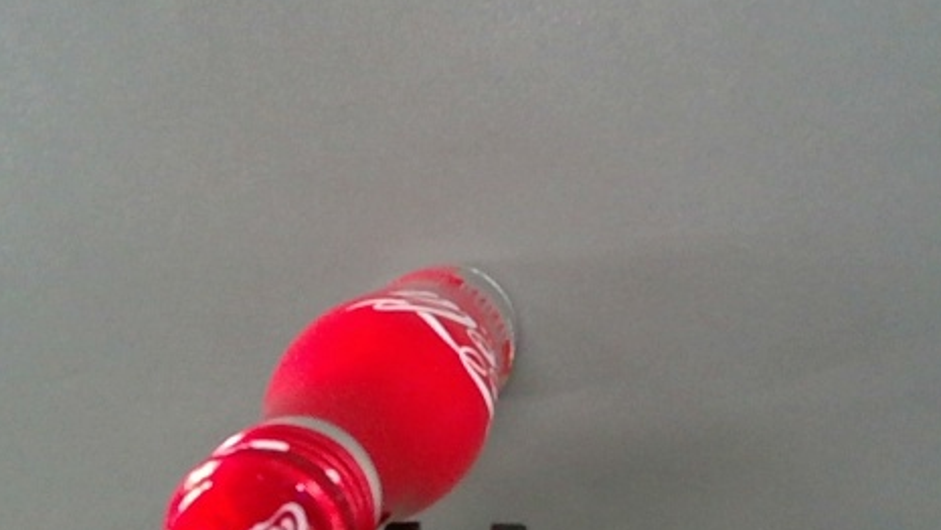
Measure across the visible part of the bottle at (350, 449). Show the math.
Physical size ≈ 4.0 cm
Endpoints: (273, 372), (414, 513)
Size in pixels = √((414 - 273)² + (513 - 372)²) = 199 px
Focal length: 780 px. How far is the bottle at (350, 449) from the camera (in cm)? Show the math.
Depth = focal length · physical size / size in pixels = 780 · 4.0 / 199 = 15.7 cm
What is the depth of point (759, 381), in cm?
28.9
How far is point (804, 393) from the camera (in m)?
0.29
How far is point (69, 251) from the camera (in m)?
0.29
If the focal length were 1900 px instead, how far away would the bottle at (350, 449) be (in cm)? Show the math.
Depth = focal length · physical size / size in pixels = 1900 · 4.0 / 199 = 38.2 cm
